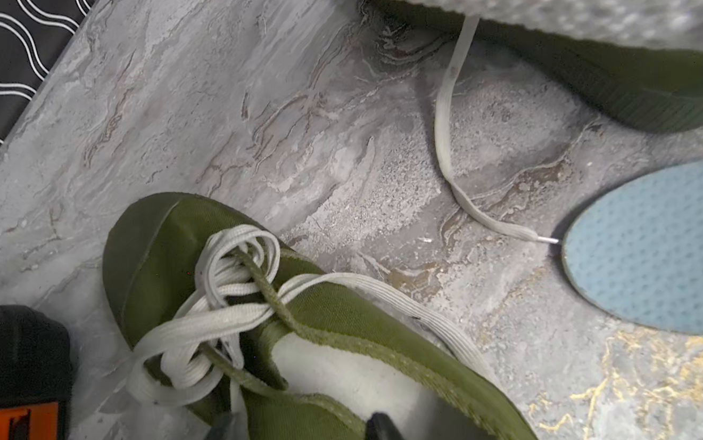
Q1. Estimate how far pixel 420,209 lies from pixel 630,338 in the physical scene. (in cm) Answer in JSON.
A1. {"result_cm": 12.3}

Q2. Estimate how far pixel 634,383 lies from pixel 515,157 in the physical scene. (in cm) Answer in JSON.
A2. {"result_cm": 12.7}

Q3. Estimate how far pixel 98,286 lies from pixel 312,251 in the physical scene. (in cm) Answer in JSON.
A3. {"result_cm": 16.1}

